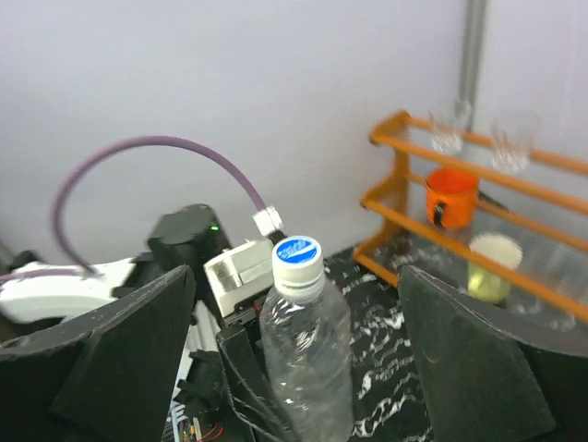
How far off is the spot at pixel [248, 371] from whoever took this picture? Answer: 0.277 m.
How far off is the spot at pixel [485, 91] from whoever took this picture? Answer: 0.802 m.
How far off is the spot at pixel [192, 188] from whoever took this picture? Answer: 0.734 m.
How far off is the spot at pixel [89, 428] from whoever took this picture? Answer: 0.076 m.
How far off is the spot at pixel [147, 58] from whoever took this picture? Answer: 0.584 m.
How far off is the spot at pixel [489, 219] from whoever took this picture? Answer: 0.667 m.
